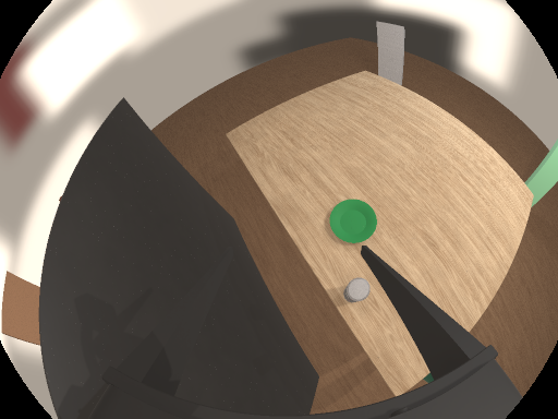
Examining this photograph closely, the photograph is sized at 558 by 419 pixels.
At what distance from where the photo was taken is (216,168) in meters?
2.036

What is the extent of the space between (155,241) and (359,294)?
0.518 metres

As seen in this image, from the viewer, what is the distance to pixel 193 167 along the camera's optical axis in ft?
7.175

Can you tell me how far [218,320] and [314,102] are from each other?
1.117 meters

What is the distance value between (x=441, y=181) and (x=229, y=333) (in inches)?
35.92

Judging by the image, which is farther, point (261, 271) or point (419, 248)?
point (261, 271)

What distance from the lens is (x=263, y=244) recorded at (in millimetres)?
1439

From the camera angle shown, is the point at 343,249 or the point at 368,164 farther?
the point at 368,164

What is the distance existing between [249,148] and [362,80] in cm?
90.6

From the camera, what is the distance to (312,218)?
0.622 m

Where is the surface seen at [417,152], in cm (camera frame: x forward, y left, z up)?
(62.8, -57.8, 23.8)

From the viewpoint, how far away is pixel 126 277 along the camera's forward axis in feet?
0.902

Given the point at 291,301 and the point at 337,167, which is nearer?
the point at 337,167

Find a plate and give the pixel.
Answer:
(353, 220)

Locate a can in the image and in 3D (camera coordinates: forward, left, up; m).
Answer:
(356, 290), at (0.362, -0.167, -0.174)

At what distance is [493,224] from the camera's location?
39.0 cm

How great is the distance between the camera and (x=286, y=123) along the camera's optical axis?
2.987 ft

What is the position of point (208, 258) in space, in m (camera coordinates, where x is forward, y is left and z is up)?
(0.709, 0.279, -0.192)

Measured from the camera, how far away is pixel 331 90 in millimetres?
989
